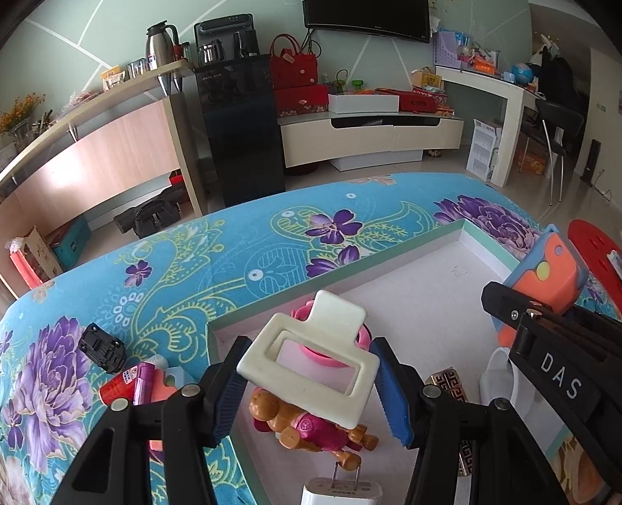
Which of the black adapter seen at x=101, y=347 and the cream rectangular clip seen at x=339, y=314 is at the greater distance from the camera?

black adapter

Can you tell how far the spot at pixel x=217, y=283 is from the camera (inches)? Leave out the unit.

9.6

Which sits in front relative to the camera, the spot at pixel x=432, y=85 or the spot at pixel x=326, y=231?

spot at pixel x=326, y=231

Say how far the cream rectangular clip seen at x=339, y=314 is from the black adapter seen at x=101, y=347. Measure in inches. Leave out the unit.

9.0

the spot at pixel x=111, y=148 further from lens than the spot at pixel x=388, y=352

yep

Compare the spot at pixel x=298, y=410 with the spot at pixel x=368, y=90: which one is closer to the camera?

spot at pixel x=298, y=410

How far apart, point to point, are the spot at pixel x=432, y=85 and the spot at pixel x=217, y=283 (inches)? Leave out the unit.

79.3

